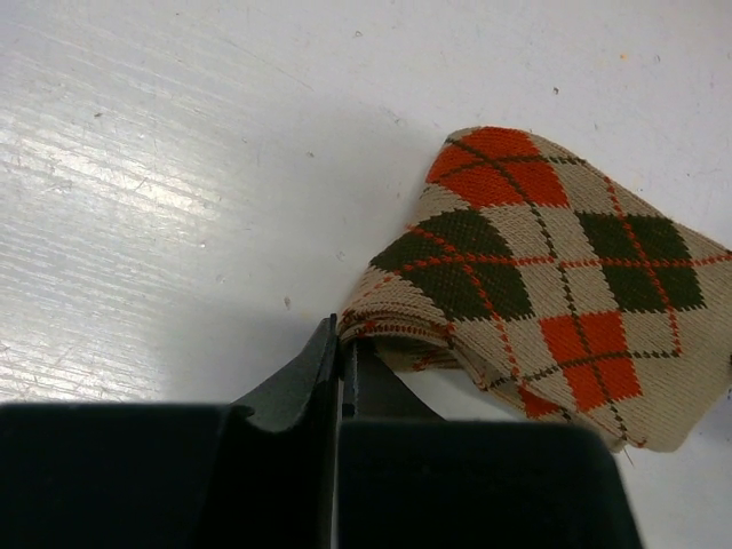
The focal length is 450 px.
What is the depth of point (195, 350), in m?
0.139
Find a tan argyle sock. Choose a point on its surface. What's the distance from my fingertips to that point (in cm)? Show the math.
Where the fingertips would meet: pixel (346, 330), depth ~ 14.9 cm
Tan argyle sock: pixel (534, 277), depth ~ 13.6 cm
Ahead = object depth - fingertip depth = 13.6 - 14.9 = -1.3 cm
Right of the fingertips ~ 5.8 cm
Down from the fingertips ~ -1.8 cm
Straight-line distance = sqrt(ahead**2 + right**2 + down**2) = sqrt((-1.3)**2 + 5.8**2 + (-1.8)**2) = 6.2 cm
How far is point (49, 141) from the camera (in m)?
0.128
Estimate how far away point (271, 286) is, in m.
0.147
